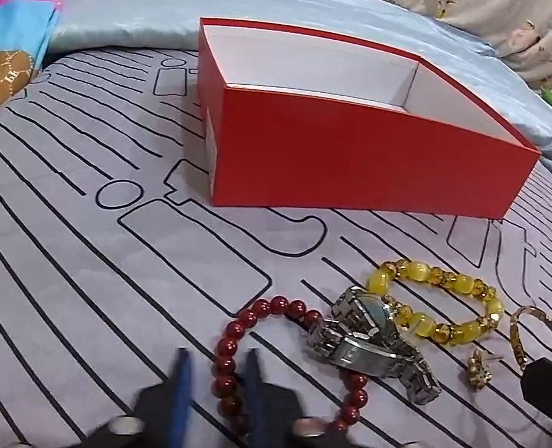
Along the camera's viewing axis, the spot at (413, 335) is 6 in out.
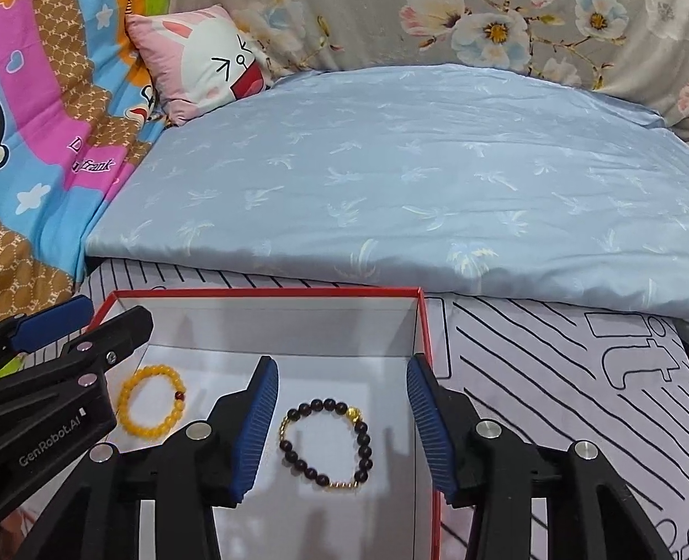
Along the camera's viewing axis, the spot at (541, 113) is 22 in out.
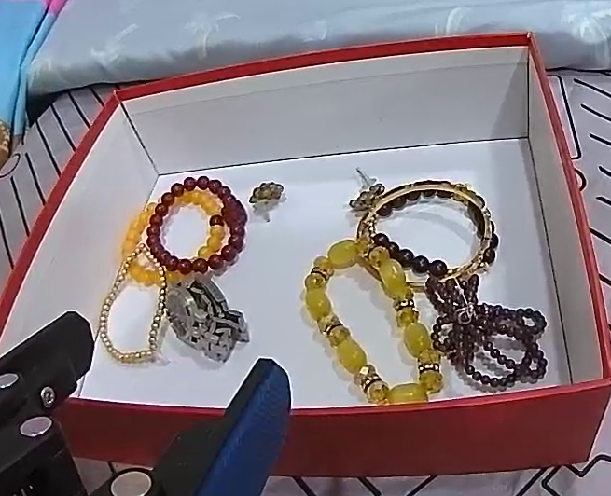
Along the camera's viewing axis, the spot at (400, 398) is 8 in out.
